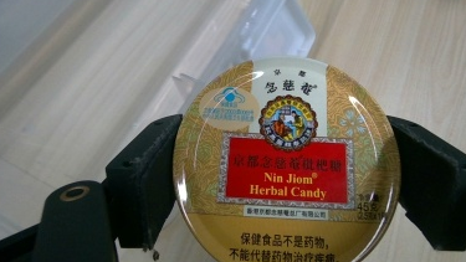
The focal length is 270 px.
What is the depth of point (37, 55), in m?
0.25
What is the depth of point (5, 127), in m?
0.23
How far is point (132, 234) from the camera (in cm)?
6.8
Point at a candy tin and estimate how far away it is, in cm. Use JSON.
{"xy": [287, 159], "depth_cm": 7.7}
